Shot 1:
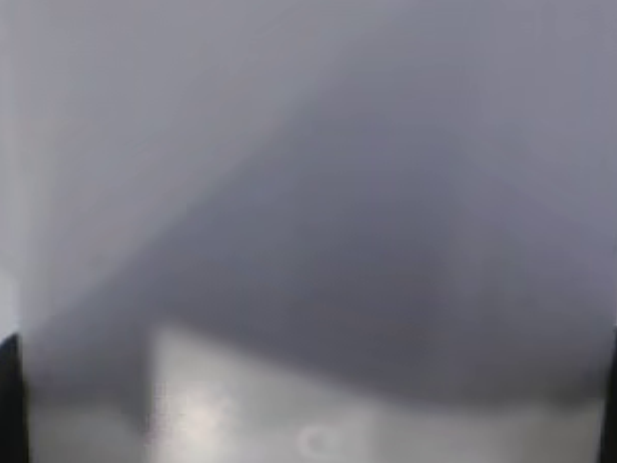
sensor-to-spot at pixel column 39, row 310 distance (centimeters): 10.1
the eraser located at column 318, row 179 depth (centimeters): 9.7
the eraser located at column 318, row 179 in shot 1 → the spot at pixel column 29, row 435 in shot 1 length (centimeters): 4.0
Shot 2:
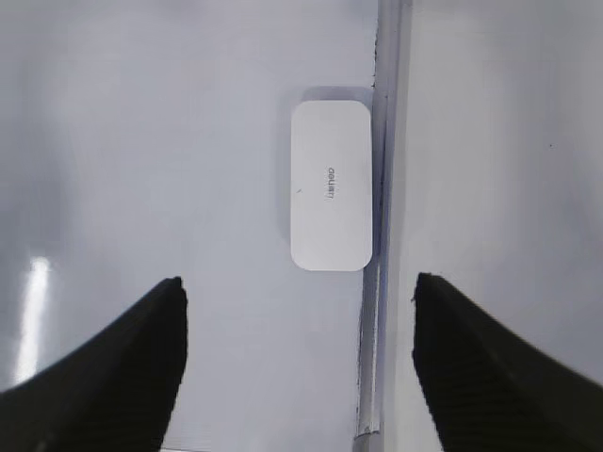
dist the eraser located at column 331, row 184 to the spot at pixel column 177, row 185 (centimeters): 13.1
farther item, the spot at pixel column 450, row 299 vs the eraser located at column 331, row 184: eraser located at column 331, row 184
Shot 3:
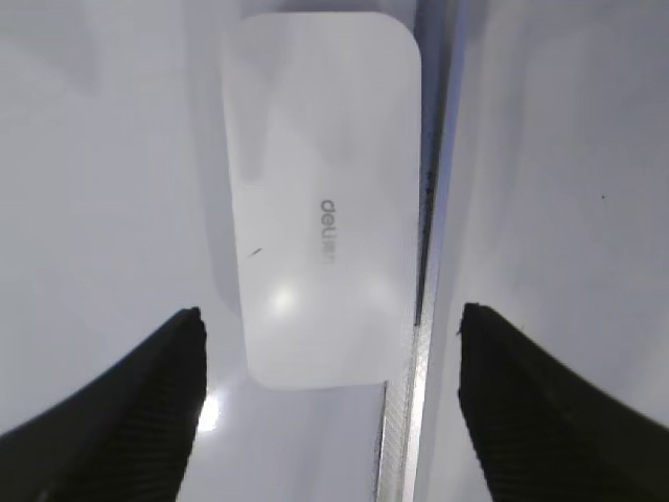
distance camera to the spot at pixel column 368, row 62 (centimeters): 15.4
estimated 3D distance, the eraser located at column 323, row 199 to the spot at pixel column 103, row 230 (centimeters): 9.1
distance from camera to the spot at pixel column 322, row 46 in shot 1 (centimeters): 9.3
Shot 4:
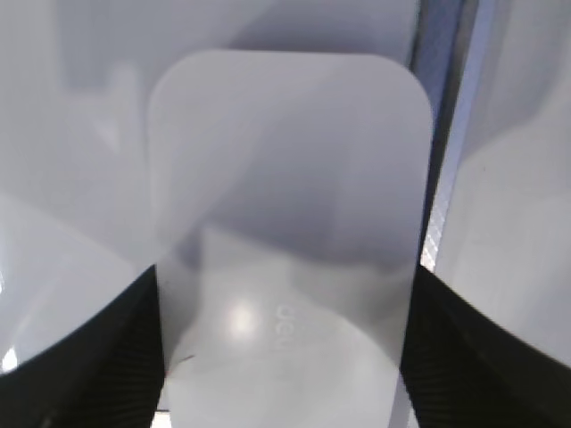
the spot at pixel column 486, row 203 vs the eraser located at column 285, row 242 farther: spot at pixel column 486, row 203
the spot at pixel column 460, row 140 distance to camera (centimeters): 12.4
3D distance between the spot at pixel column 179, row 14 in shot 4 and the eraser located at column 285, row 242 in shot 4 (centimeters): 6.5
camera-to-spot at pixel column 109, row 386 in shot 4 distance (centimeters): 7.6
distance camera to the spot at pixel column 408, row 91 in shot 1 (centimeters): 9.5
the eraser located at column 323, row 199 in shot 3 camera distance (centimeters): 16.5
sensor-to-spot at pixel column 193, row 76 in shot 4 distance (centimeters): 9.0
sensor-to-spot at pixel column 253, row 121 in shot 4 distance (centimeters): 9.3
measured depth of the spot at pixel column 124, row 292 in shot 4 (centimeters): 9.9
